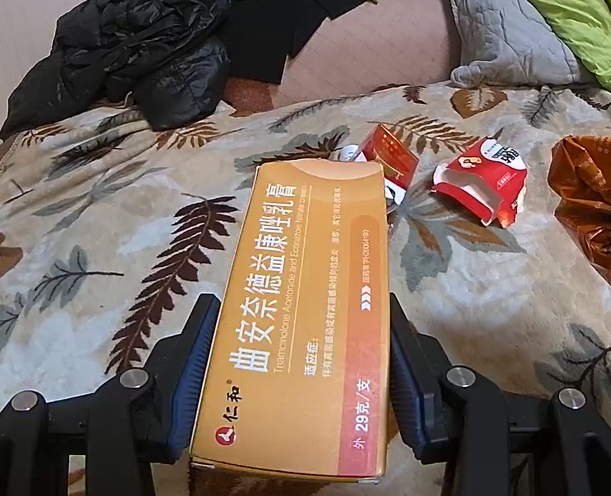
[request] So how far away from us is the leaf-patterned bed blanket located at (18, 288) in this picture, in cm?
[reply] 28.8cm
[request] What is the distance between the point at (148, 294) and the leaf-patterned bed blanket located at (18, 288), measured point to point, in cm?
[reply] 14.8cm
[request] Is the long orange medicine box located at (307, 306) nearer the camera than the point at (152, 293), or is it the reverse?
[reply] the long orange medicine box located at (307, 306)
